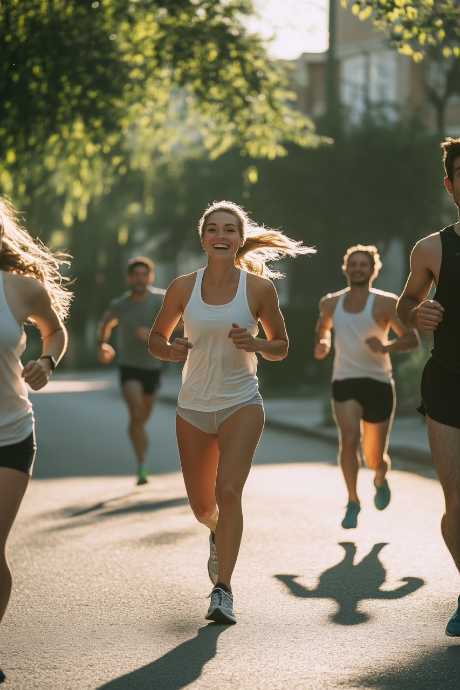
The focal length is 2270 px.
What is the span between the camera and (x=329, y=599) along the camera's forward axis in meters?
12.0

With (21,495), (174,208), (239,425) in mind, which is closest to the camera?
(21,495)

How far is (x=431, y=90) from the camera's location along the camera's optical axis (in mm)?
55941

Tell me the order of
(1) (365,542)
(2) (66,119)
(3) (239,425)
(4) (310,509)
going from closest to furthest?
(3) (239,425) < (1) (365,542) < (4) (310,509) < (2) (66,119)

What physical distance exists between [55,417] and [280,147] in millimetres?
8277

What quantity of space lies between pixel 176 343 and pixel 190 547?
4.23 m

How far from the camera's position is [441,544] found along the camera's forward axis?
15.1 meters

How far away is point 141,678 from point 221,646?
1.00 metres

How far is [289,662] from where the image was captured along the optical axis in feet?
30.9

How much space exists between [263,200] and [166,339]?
4099 centimetres

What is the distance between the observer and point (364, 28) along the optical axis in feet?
235

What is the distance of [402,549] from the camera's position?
1488 cm

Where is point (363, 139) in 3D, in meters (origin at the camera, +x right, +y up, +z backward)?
(3.12, 4.82, -53.21)

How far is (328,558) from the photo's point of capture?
46.9 feet

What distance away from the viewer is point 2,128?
1288 inches

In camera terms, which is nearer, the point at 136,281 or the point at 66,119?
the point at 136,281

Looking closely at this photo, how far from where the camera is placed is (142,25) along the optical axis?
33452mm

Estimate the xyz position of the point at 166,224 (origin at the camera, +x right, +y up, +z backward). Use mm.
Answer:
(-1777, 3395, -63992)

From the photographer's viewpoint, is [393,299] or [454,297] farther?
[393,299]

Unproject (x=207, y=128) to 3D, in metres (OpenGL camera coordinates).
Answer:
(-0.36, 3.51, -36.81)

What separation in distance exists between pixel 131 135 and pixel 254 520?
24121 mm

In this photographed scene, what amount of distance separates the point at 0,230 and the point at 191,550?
602 centimetres

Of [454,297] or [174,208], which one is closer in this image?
[454,297]
